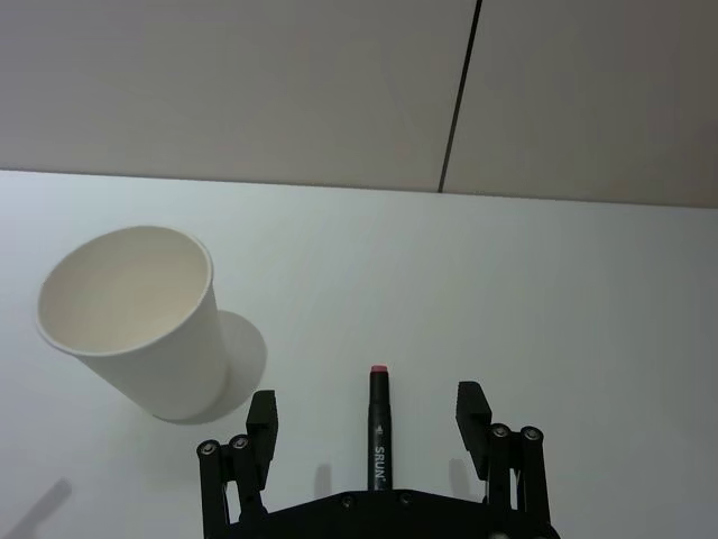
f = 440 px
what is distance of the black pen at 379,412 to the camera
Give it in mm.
About 294 mm.
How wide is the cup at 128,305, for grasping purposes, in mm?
119 mm or so.
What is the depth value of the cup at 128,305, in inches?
The depth is 11.0 in.
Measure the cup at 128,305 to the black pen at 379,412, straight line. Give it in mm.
I get 177 mm.
